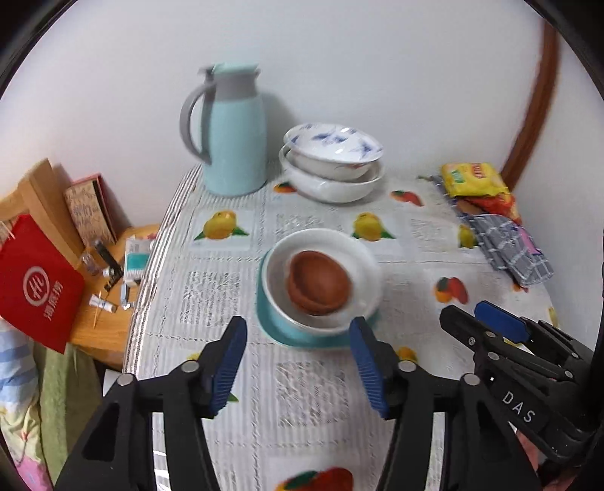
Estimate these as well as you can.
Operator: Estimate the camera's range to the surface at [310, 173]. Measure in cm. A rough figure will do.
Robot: 38
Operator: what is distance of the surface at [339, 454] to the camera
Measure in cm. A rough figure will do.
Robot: 18
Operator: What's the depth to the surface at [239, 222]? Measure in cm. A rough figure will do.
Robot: 36
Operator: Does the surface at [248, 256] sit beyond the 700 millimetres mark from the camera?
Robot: Nope
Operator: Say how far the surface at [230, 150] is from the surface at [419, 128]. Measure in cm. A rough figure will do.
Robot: 45
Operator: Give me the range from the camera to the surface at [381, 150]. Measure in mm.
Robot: 368
